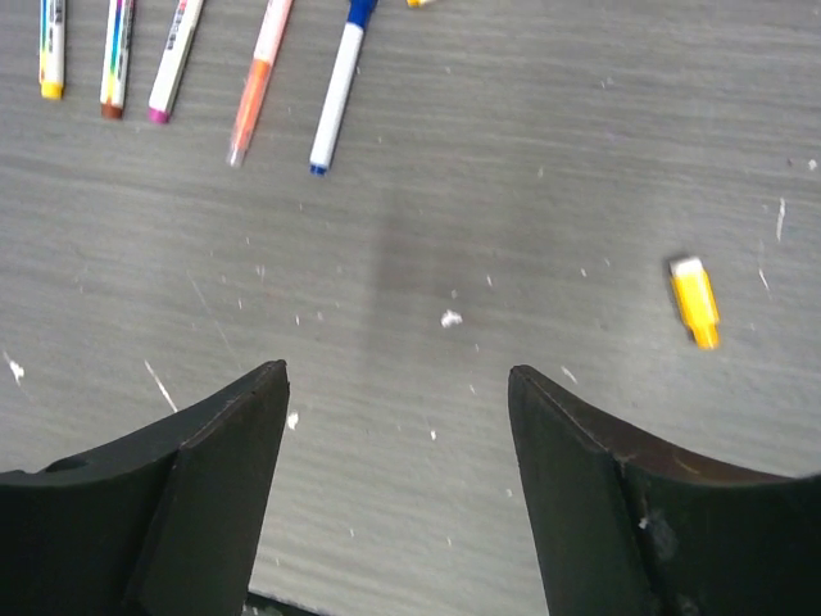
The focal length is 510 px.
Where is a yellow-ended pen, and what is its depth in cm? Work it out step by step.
Position in the image: (690, 282)
Endpoints: (684, 258), (709, 348)
Size in pixels = √((709 - 684)² + (348 - 258)²) = 93 px
Actual size ≈ 4.2 cm
Depth = focal length × actual size / size in pixels = 510 × 4.2 / 93 = 23.0 cm
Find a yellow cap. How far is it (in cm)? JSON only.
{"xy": [53, 90], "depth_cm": 27.5}
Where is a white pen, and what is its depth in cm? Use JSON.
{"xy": [169, 77], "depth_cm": 25.9}
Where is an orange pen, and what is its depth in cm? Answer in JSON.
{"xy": [240, 140], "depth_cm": 26.4}
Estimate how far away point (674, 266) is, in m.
0.227
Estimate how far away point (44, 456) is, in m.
0.323
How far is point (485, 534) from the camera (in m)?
0.269
